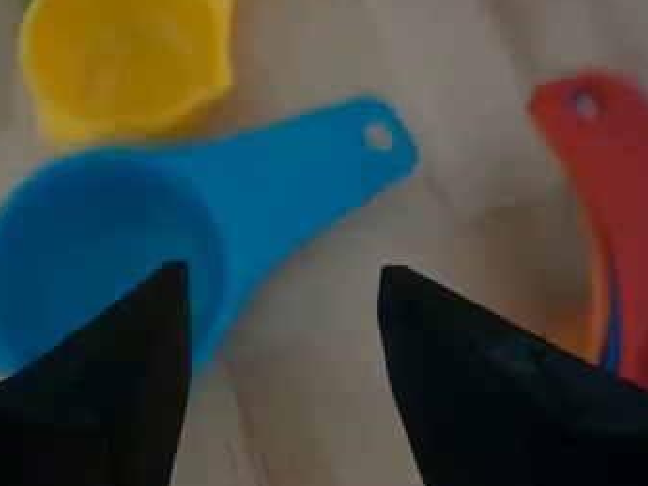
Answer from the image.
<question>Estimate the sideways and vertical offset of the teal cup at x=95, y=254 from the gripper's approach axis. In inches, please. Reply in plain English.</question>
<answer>Aligning the claw with the teal cup at x=95, y=254 in the gripper's own frame takes 2.2 inches left and 1.1 inches down.</answer>
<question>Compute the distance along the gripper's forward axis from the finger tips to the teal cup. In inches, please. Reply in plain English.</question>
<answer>Projected onto the approach axis, the distance from the fingertips to the teal cup comes to 2.9 inches.</answer>
